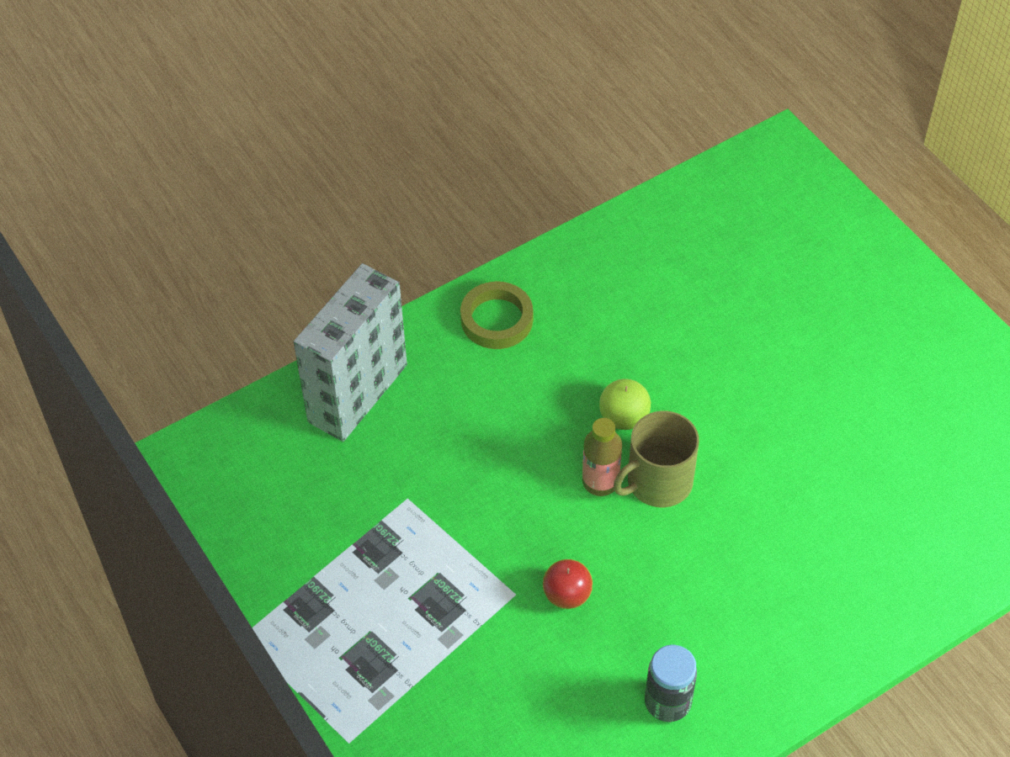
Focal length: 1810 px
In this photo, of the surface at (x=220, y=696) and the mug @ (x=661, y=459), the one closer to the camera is the surface at (x=220, y=696).
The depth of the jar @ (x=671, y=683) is 2.20 meters.
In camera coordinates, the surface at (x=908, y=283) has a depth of 2.68 meters.
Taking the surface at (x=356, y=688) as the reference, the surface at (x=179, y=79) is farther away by 1.66 meters.
